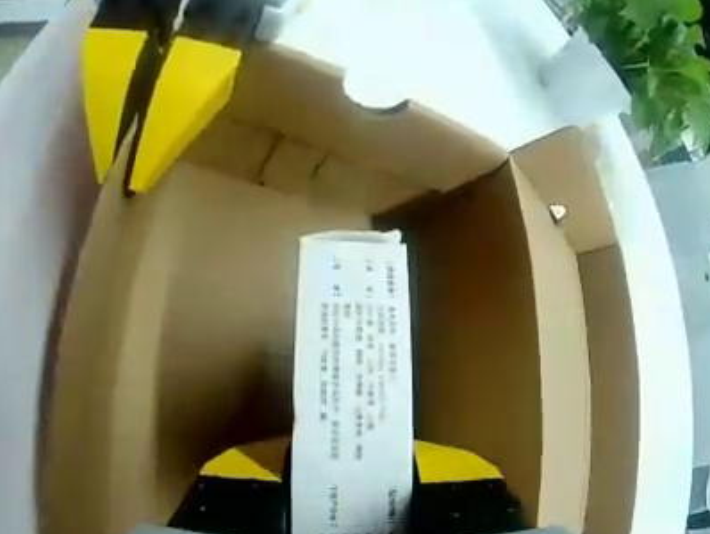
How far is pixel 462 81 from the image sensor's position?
36.9cm

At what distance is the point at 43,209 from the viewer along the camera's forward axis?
0.445 ft

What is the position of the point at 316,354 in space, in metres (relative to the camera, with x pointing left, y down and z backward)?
(0.008, 0.019, -0.080)

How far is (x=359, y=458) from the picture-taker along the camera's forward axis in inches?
2.88

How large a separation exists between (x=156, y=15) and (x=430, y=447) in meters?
0.146

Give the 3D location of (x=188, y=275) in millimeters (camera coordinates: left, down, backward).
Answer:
(78, 4, -164)

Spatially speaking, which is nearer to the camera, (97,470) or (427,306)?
(97,470)

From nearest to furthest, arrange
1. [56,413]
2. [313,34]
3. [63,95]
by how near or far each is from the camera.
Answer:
1. [56,413]
2. [63,95]
3. [313,34]

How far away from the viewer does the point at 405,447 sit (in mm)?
75

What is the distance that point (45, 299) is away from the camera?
0.415 ft

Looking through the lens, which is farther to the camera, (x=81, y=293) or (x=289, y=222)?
(x=289, y=222)

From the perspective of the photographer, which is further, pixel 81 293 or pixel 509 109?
pixel 509 109

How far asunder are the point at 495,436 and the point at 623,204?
67.2cm

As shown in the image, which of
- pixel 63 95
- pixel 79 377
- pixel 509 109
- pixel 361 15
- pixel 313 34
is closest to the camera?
pixel 79 377

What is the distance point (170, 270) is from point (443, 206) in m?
0.143

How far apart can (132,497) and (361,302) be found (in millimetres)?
135

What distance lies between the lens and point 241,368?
6.42 inches

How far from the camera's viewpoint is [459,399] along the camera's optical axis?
0.156 meters

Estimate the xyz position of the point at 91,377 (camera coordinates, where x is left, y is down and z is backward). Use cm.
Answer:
(8.8, 3.7, -9.9)

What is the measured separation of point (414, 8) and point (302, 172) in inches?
14.24

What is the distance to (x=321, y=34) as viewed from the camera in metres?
0.276

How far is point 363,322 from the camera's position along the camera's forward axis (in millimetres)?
85

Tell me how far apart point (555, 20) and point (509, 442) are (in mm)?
1546
